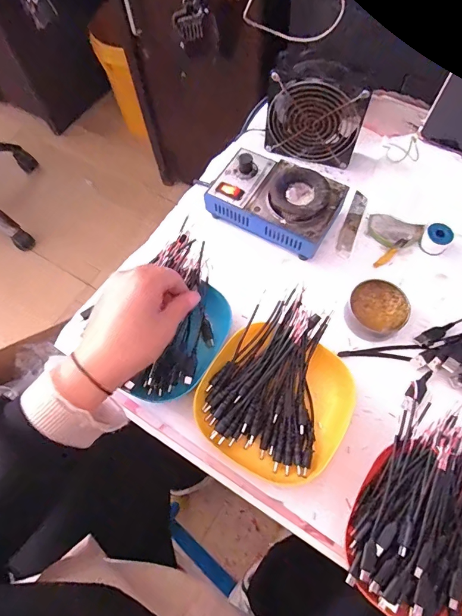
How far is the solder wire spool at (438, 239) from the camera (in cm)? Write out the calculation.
Opposite edges: (420, 239), (453, 239)
True size ~ 4.0 cm
Size in pixels = 453 - 420 = 33 px
Focal length ~ 390 px
Depth = focal length * true size / size in pixels = 390 * 4.0 / 33 = 47.3 cm
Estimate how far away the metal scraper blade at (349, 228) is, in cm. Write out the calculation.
Opposite edges: (361, 193), (341, 253)
True size ~ 8.0 cm
Size in pixels = sqrt((361 - 341)**2 + (253 - 193)**2) = 63 px
Depth = focal length * true size / size in pixels = 390 * 8.0 / 63 = 49.5 cm
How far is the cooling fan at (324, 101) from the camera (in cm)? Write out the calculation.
Opposite edges: (314, 51), (284, 155)
True size ~ 13.7 cm
Size in pixels = sqrt((314 - 284)**2 + (155 - 51)**2) = 108 px
Depth = focal length * true size / size in pixels = 390 * 13.7 / 108 = 49.5 cm
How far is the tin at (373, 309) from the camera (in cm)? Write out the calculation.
Opposite edges: (344, 309), (411, 309)
True size ~ 7.4 cm
Size in pixels = 411 - 344 = 67 px
Depth = focal length * true size / size in pixels = 390 * 7.4 / 67 = 43.1 cm
